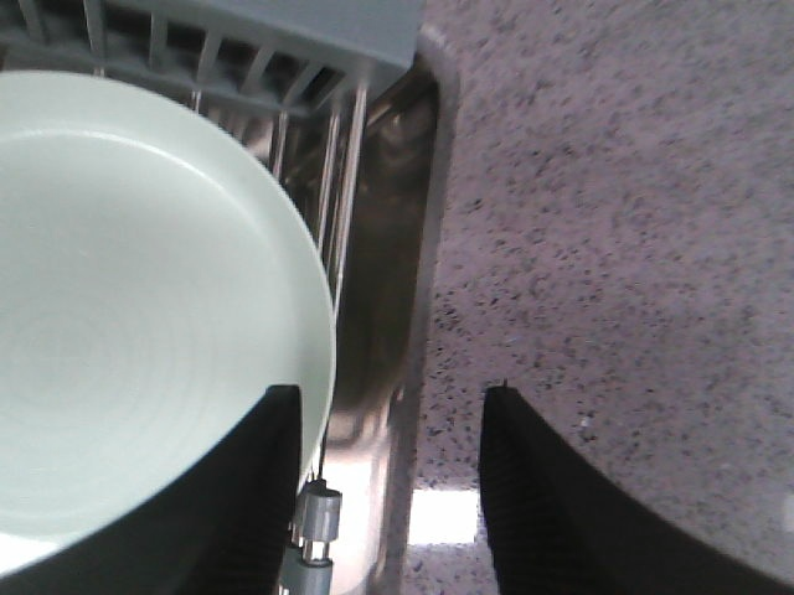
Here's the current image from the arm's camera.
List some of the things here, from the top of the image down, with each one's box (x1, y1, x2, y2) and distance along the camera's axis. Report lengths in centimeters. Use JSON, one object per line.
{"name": "metal dish rack", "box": [0, 0, 421, 594], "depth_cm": 21.5}
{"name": "gray plastic utensil holder", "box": [0, 0, 422, 117], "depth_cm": 20.3}
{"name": "white plate", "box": [0, 73, 335, 573], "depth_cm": 21.4}

